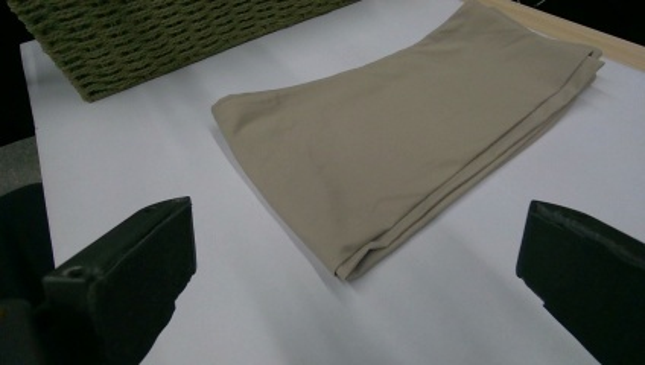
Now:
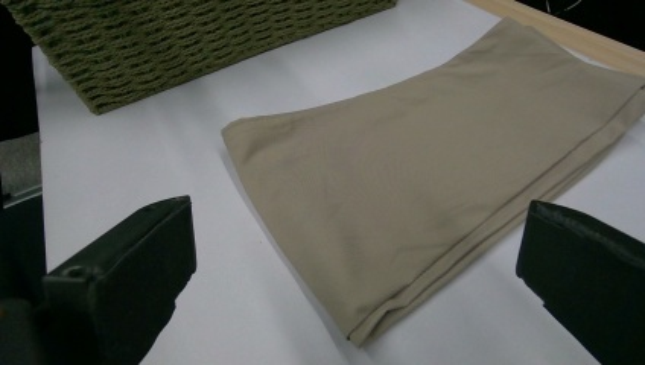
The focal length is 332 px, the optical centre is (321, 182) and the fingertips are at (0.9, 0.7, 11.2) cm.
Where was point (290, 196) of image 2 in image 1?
[278, 161]
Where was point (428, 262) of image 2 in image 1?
[406, 209]
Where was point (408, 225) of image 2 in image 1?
[387, 180]
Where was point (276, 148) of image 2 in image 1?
[263, 120]
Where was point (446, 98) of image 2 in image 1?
[419, 72]
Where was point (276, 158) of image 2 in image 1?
[263, 129]
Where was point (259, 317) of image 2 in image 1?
[253, 264]
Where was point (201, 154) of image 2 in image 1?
[192, 131]
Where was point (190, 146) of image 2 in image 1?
[182, 126]
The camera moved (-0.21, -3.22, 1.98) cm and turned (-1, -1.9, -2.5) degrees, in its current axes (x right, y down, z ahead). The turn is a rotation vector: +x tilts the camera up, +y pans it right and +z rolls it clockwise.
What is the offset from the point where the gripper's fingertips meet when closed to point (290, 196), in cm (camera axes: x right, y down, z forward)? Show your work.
Match in image 1: (278, 161)
Lens distortion: small
Without the rotation = (278, 161) rotated by (1, 1.9, 2.5) degrees = (290, 154)
Parallax in y = 154 - 196 = -42 px
Pixels from centre = 154 - 182 = -28 px
Depth = (focal length * move down - pixels from centre * move ahead) / parallax = (332 * (-3.22) - (-28) * 1.98) / (-42) = (-1069.04 - (-55.44)) / (-42) = -1013.6 / (-42) = 24.1 cm
Right of the camera = (x - centre x) * depth / focal length = (290 - 321) * 24.1 / 332 = -2.3 cm
Down from the camera = (y - centre y) * depth / focal length = (196 - 182) * 24.1 / 332 = 1.0 cm
Offset = (right, down, depth) - fingertips = (-2.3, 1.0, 24.1) - (0.9, 0.7, 11.2) = (-3.2, 0.3, 12.9) cm
Would closing now pinch that exact spot? no
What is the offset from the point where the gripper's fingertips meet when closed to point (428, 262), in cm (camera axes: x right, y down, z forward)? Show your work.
Match in image 1: (406, 209)
Lens distortion: small
Without the rotation = (406, 209) rotated by (1, 1.9, 2.5) degrees = (417, 207)
Parallax in y = 207 - 262 = -55 px
Pixels from centre = 207 - 182 = 25 px
Depth = (focal length * move down - pixels from centre * move ahead) / parallax = (332 * (-3.22) - 25 * 1.98) / (-55) = (-1069.04 - 49.5) / (-55) = -1118.54 / (-55) = 20.3 cm
Right of the camera = (x - centre x) * depth / focal length = (428 - 321) * 20.3 / 332 = 6.5 cm
Down from the camera = (y - centre y) * depth / focal length = (262 - 182) * 20.3 / 332 = 4.9 cm
Offset = (right, down, depth) - fingertips = (6.5, 4.9, 20.3) - (0.9, 0.7, 11.2) = (5.6, 4.2, 9.1) cm
Would closing now pinch that exact spot? no
